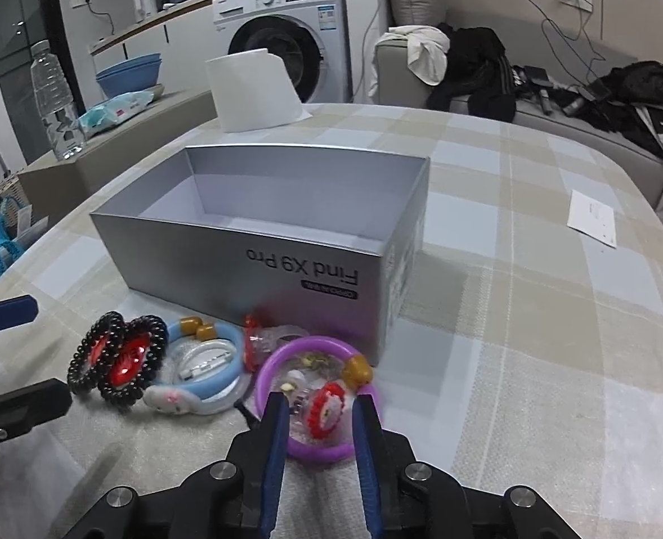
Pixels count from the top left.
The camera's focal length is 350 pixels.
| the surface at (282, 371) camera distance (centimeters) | 14 |
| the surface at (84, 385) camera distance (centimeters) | 14 |
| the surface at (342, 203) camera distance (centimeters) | 22 |
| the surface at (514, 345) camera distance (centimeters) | 16 |
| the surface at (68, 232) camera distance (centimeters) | 30 |
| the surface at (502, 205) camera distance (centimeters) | 26 |
